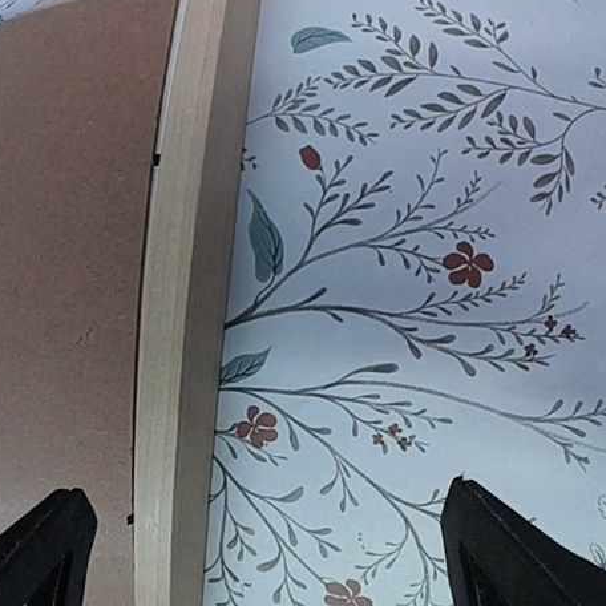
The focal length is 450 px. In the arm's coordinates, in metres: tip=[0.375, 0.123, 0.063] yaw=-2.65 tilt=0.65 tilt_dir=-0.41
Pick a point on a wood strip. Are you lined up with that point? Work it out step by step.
Wood strip: at (193, 201)
Going straight down, the gripper lands at: (335, 448)
Gap right in the picture: about -0.039 m
Gap up in the picture: about 0.083 m
Picture right, in the arm's axes = (cos(yaw), sin(yaw)) = (cos(-2.65), sin(-2.65)) = (-0.882, -0.472)
Picture up, in the arm's axes = (-sin(yaw), cos(yaw)) = (0.472, -0.882)
Move = gap right * picture right + gap up * picture up = -0.039 * (-0.882, -0.472) + 0.083 * (0.472, -0.882) = (0.074, -0.055) m
Goal = tip + move = (0.375, 0.123) + (0.074, -0.055) = (0.449, 0.068) m
Length of the move = sqrt(0.074^2 + (-0.055)^2) = 0.092 m
Lined up (within 0.02 m)? 0.092 >= 0.02, so no
